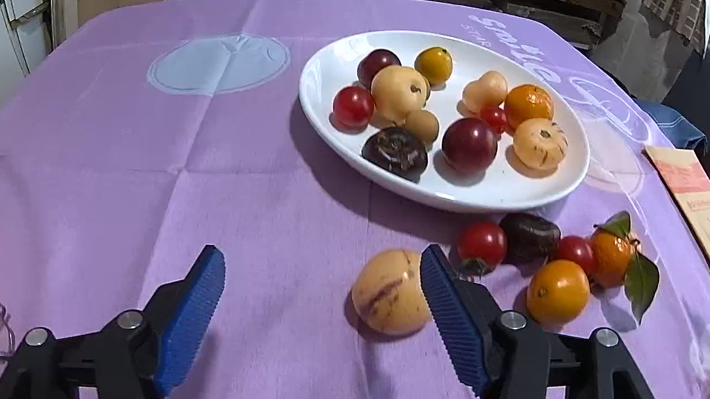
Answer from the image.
the red tomato @ 355,104 breadth (centimeters): 3.0
3D dist the white plate @ 503,189 to the dark fruit @ 468,143 (centimeters): 4.9
farther from viewpoint the orange fruit @ 560,287 vs the red tomato @ 355,104: red tomato
the dark fruit @ 468,143 camera depth (centimeters): 22.0
